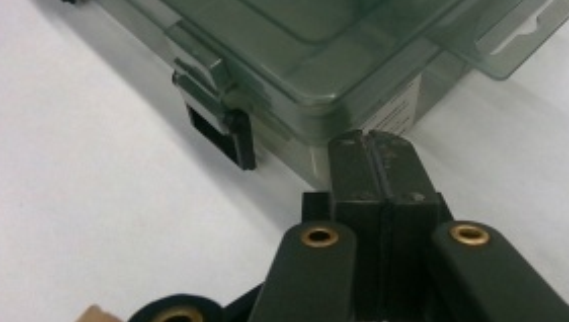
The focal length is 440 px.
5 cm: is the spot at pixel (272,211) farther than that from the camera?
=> yes
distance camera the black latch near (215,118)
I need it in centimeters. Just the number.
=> 12.0
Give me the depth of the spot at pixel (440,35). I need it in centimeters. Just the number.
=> 10.5
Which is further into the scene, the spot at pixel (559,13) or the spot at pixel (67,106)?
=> spot at pixel (67,106)
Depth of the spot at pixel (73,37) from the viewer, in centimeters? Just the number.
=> 18.6
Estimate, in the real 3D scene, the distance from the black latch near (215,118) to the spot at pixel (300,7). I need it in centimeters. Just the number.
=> 3.6
